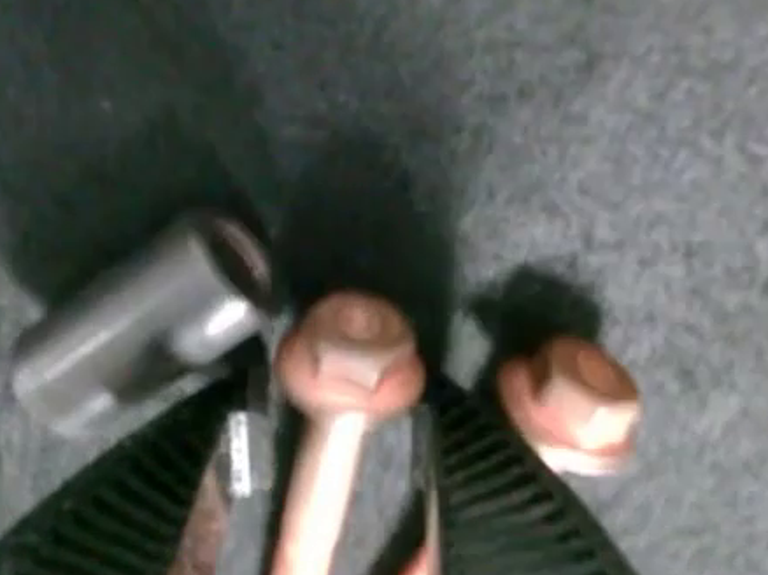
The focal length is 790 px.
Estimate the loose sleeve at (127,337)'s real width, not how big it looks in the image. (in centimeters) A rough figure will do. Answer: Close to 2 centimeters.
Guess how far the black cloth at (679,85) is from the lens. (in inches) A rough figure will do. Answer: I'd estimate 4 inches.
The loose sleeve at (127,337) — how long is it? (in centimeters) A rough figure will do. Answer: Probably 4 centimeters.
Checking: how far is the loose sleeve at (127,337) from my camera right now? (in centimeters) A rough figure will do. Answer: Estimated at 11 centimeters.
